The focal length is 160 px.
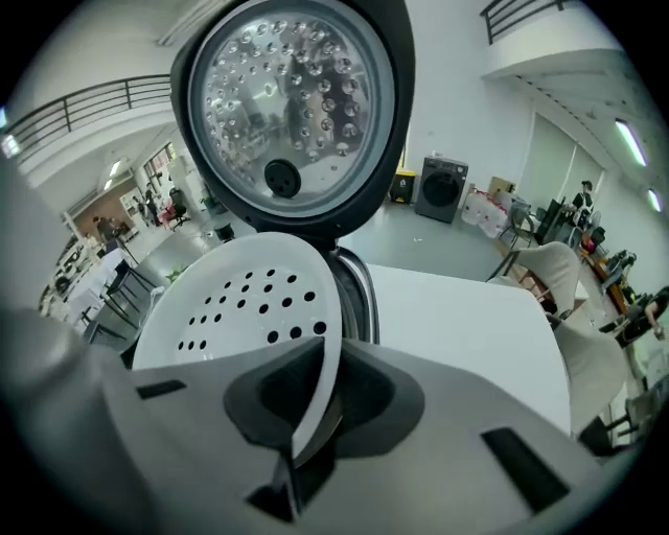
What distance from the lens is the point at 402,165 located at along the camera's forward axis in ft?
8.37

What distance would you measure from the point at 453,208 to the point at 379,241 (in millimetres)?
1270

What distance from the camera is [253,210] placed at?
0.625 feet

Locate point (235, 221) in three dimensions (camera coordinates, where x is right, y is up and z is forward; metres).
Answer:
(-1.732, 0.737, 2.512)

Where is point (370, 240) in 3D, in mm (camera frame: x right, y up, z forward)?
(455, 256, 1846)

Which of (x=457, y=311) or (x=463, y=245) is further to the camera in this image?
(x=463, y=245)

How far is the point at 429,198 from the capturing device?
6.479 ft

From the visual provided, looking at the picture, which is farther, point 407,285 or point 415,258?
point 415,258

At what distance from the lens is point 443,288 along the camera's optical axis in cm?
35.9

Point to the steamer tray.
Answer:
(241, 303)

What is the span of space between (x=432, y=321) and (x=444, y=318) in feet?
0.11

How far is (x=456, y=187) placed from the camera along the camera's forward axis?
167.2cm

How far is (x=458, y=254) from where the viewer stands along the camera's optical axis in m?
1.57

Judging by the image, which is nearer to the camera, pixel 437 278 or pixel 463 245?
pixel 437 278

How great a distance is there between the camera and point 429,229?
1.95 metres

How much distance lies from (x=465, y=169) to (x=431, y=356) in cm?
234.4

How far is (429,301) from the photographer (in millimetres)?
341

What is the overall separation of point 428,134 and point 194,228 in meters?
4.68
